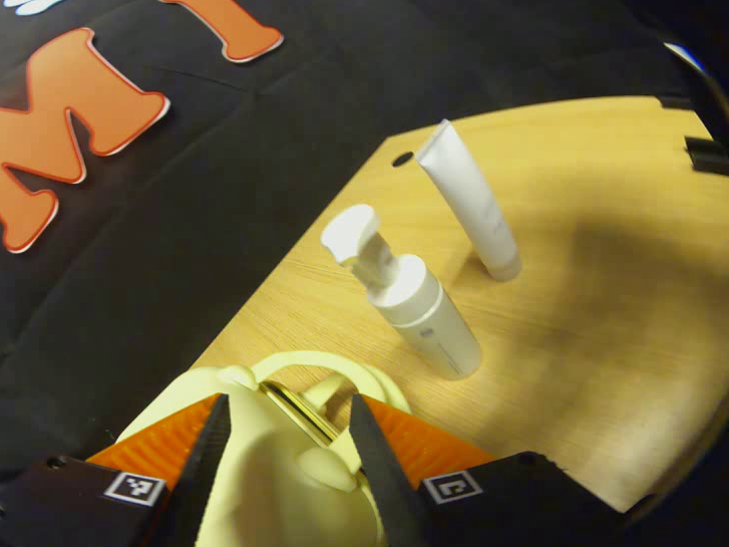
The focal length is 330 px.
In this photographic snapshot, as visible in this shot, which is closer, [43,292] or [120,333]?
[43,292]

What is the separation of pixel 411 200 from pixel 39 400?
938mm

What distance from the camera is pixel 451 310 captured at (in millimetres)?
280

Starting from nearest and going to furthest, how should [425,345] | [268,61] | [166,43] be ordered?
[425,345]
[166,43]
[268,61]

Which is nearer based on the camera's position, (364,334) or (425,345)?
(425,345)

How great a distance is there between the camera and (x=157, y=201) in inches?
19.84

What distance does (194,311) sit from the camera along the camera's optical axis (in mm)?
614

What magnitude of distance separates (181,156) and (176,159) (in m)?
0.013

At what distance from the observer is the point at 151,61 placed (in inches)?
15.17

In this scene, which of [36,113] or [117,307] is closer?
[36,113]

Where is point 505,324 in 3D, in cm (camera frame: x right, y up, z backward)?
(16.9, -6.6, -34.8)

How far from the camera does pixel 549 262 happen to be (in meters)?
0.368

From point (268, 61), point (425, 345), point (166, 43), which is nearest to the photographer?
point (425, 345)

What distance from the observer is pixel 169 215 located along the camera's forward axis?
53.0 cm

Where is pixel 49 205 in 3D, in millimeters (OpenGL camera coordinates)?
(-534, 140, -343)

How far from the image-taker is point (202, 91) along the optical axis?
48.9cm

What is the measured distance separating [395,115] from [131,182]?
0.756 m

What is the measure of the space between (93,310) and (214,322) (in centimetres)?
27.5

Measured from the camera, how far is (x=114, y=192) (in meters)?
0.436

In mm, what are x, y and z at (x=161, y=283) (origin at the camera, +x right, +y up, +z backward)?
(-401, -25, -548)

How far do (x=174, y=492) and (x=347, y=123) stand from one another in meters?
0.884

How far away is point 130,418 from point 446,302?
0.750 meters

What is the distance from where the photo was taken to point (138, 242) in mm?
496
